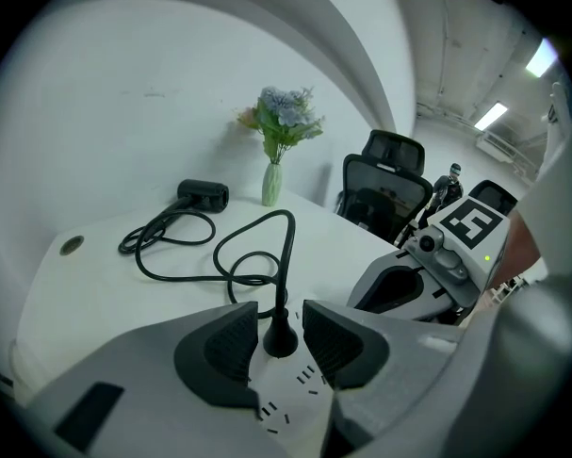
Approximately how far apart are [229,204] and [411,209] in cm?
89.4

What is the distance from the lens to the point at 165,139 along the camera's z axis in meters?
0.255

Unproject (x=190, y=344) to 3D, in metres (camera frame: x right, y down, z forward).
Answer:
(-0.035, 0.044, 0.039)

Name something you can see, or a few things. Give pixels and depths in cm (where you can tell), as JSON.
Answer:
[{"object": "black plug", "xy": [280, 343], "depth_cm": 9.0}, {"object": "white power strip", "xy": [292, 402]}]

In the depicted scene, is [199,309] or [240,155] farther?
[240,155]

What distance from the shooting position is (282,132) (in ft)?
0.996

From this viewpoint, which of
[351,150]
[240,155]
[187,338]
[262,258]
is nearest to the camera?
[187,338]

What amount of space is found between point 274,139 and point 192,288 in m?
0.380

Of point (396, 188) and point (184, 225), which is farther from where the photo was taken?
point (396, 188)

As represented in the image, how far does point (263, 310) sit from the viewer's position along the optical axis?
0.524 ft

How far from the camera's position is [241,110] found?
1.150ft

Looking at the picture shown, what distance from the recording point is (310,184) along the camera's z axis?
0.795 metres

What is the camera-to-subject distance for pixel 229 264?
0.709ft

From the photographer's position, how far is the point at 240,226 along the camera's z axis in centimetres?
31.3

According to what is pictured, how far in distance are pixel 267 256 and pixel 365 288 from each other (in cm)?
16.5

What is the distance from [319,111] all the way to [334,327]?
0.815m

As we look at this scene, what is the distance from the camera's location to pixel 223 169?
0.411 metres

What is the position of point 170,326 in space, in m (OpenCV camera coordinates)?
(-0.054, 0.046, 0.047)
